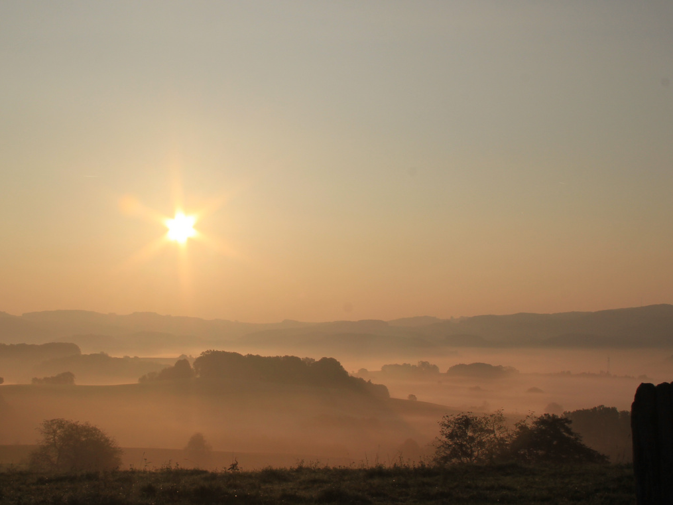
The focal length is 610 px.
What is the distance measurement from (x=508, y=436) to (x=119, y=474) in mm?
29851

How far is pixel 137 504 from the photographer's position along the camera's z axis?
14709mm

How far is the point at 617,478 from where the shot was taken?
61.2ft

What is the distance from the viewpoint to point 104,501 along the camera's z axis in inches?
577

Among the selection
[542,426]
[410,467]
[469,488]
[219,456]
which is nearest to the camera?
[469,488]

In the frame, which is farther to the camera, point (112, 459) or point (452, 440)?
point (112, 459)

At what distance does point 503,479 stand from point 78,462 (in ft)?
130

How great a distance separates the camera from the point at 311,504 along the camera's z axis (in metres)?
15.1

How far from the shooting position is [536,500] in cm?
1634

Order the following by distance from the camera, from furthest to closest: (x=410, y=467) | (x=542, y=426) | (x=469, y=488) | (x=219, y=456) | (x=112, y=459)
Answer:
(x=219, y=456) → (x=112, y=459) → (x=542, y=426) → (x=410, y=467) → (x=469, y=488)

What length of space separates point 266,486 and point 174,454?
61.5 meters

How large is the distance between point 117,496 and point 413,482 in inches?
341

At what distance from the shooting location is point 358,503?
15655 mm

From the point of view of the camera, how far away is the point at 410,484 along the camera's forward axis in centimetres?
1823

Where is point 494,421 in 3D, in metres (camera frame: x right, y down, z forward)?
(10.33, 11.28, 41.57)

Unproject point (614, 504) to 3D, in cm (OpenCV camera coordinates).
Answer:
(677, 626, 1576)

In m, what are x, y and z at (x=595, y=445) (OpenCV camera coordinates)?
(29.97, 22.87, 74.93)

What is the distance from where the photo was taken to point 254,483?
17.8 metres

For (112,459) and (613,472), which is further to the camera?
(112,459)

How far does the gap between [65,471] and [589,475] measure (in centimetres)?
1725

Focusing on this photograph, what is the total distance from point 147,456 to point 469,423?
4694 cm

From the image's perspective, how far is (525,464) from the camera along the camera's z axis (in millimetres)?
23548

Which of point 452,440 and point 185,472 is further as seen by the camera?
point 452,440
